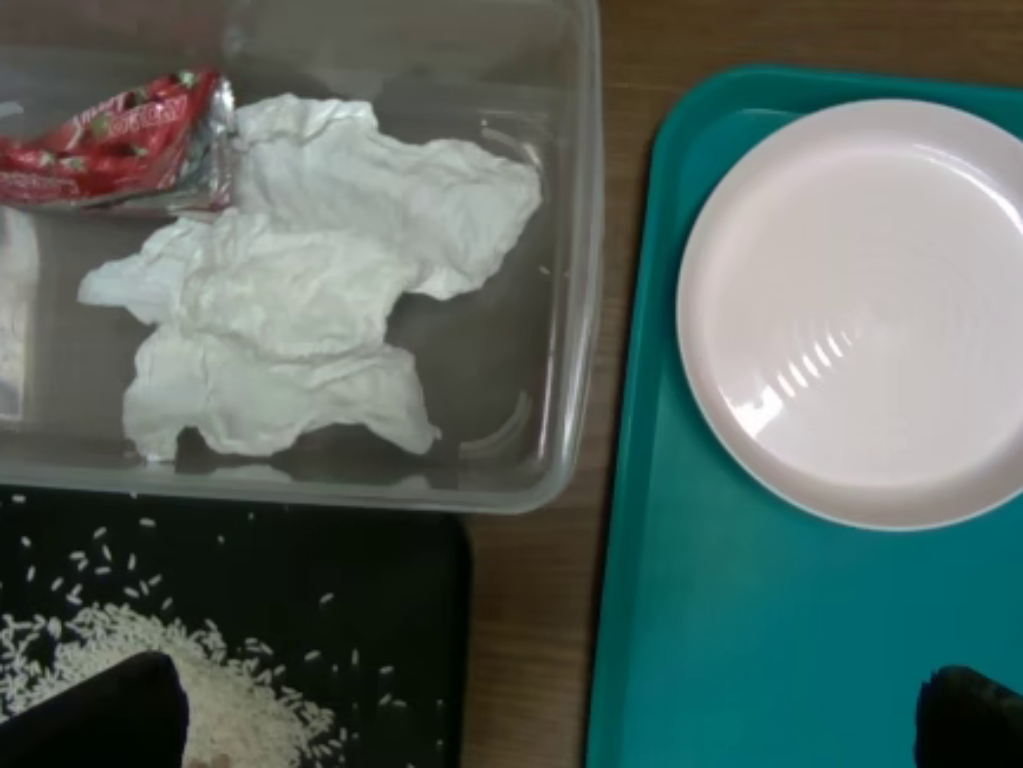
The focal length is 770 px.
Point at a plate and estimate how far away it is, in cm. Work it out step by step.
Position in the image: (896, 280)
Opposite edges: (895, 100), (895, 528)
Apparent size = 528 - 100 = 428 px
Real size ≈ 18.6 cm
Depth = focal length × real size / apparent size = 770 × 18.6 / 428 = 33.5 cm
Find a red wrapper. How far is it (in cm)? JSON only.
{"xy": [135, 159], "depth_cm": 31.8}
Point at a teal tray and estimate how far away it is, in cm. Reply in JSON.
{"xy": [785, 620], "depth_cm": 34.7}
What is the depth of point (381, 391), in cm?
32.4
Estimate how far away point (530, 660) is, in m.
0.348
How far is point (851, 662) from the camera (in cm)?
34.6
